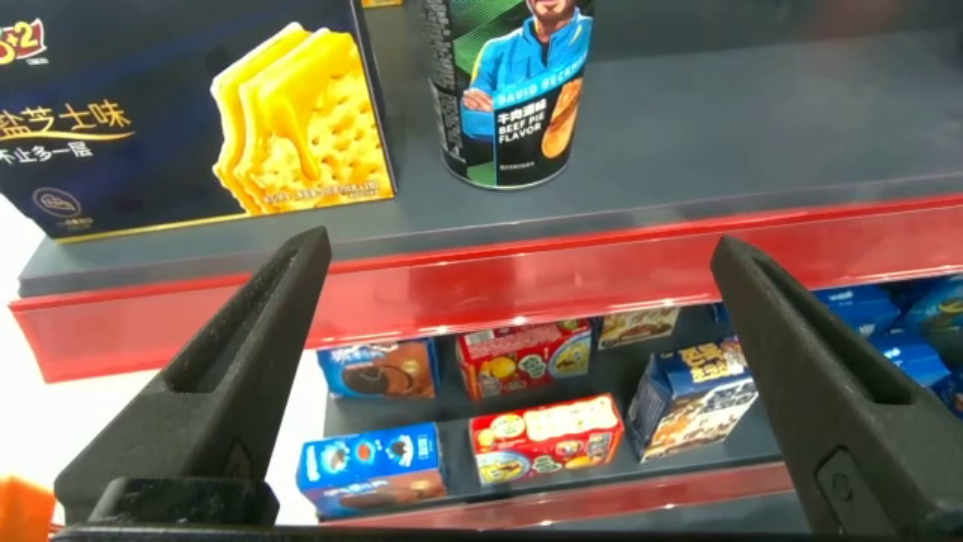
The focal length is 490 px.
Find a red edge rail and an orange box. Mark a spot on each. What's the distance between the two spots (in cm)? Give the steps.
Red edge rail: at (402, 295), depth ≈ 21.4 cm
Orange box: at (536, 441), depth ≈ 46.2 cm
Offset across the image ≈ 17.1 cm
Depth offset = 46.2 - 21.4 = 24.8 cm
Straight-line distance = sqrt(offset across the image^2 + depth offset^2) = sqrt(17.1^2 + 24.8^2) = 30.1 cm
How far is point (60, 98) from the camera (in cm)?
17.1
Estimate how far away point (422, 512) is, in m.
0.495
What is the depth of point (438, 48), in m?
0.188
